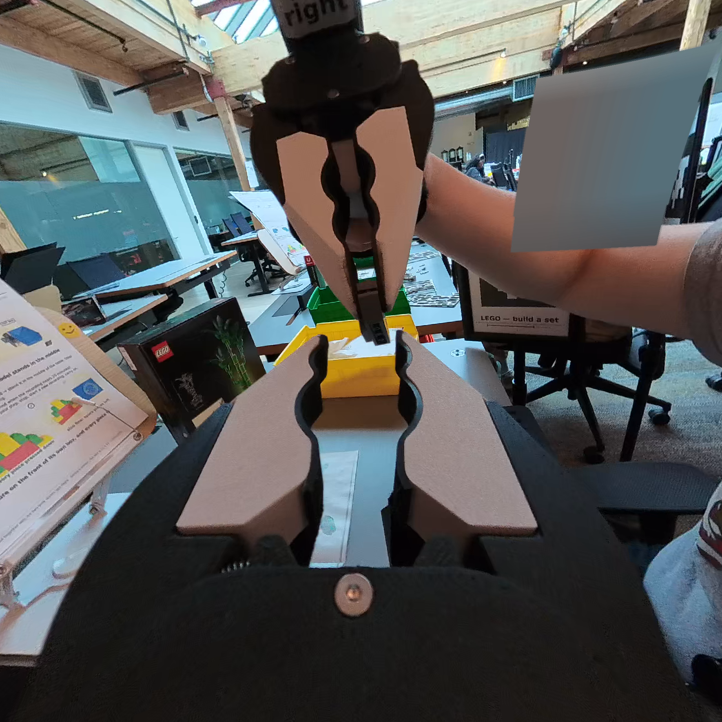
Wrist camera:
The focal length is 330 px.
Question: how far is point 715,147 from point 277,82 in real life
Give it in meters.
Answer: It's about 2.485m.

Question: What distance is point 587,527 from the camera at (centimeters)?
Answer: It's roughly 6.2cm from the lens.

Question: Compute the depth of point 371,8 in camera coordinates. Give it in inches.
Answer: I'd say 181.1in.

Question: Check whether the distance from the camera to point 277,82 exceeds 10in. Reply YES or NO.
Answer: NO

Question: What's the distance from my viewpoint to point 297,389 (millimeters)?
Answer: I'd say 100mm.

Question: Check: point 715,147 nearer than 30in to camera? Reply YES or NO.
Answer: NO

